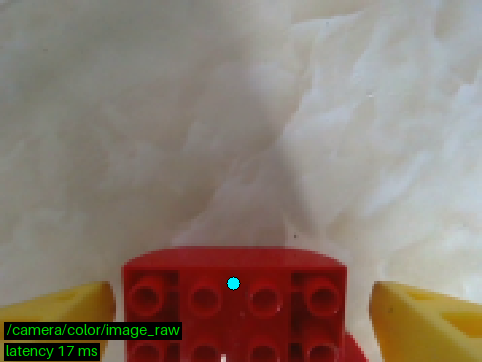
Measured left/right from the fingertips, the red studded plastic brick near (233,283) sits 0.003 meters left.
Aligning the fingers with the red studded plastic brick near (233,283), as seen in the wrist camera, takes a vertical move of 0.013 meters up.
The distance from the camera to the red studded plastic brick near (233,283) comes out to 0.081 meters.
